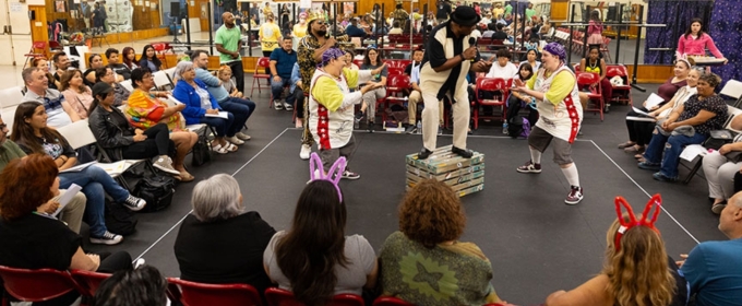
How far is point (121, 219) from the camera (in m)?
4.891
